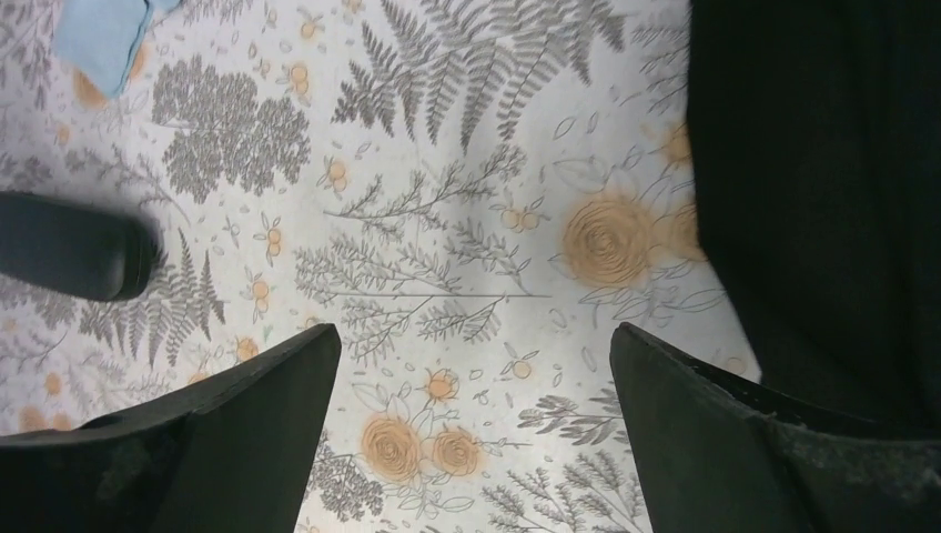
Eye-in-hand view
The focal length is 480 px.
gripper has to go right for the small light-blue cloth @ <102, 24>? No.
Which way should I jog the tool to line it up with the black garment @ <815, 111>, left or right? right
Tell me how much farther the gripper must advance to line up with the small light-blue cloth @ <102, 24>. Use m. 0.249
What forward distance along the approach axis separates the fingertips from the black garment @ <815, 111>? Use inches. 3.2
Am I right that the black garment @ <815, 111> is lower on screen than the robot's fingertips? No.
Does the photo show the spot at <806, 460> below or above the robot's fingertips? Below.
